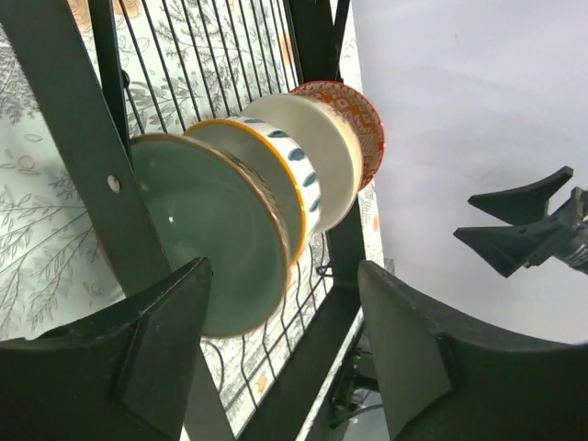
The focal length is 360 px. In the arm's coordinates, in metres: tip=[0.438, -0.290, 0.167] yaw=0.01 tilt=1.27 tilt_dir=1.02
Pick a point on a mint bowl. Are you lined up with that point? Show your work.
Mint bowl: pixel (207, 231)
Going straight down, the gripper lands at: (143, 262)
Offset right in the image ~ 0.011 m
Offset up in the image ~ 0.017 m
Image right, in the arm's axes = (cos(yaw), sin(yaw)) = (cos(0.01), sin(0.01)) = (1.000, 0.010)
Image up, in the arm's axes = (-sin(yaw), cos(yaw)) = (-0.010, 1.000)
Move = offset right * image right + offset up * image up = 0.011 * (1.000, 0.010) + 0.017 * (-0.010, 1.000) = (0.011, 0.017) m
Goal = tip + move = (0.438, -0.290) + (0.011, 0.017) = (0.449, -0.273) m
Length of the move = sqrt(0.011**2 + 0.017**2) = 0.02025 m
Lined up (within 0.02 m)? 0.02025 >= 0.02, so no
